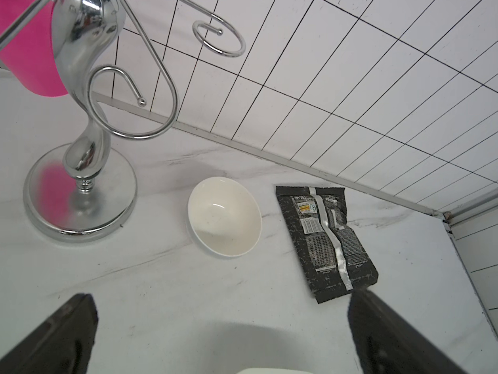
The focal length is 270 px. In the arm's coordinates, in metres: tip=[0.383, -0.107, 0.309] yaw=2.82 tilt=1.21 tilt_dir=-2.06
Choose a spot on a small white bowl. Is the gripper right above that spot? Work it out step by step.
Small white bowl: pixel (224, 210)
Going straight down, the gripper lands at: (115, 364)
Error right in the image ~ 0.127 m
Error up in the image ~ 0.194 m
Image right, in the arm's axes = (cos(yaw), sin(yaw)) = (cos(2.82), sin(2.82)) = (-0.949, 0.316)
Image up, in the arm's axes = (-sin(yaw), cos(yaw)) = (-0.316, -0.949)
Move = error right * image right + error up * image up = 0.127 * (-0.949, 0.316) + 0.194 * (-0.316, -0.949) = (-0.182, -0.144) m
New position = tip + move = (0.383, -0.107) + (-0.182, -0.144) = (0.201, -0.251) m
Length of the move = sqrt((-0.182)**2 + (-0.144)**2) = 0.232 m
Lined up (within 0.02 m)? 0.232 >= 0.02, so no
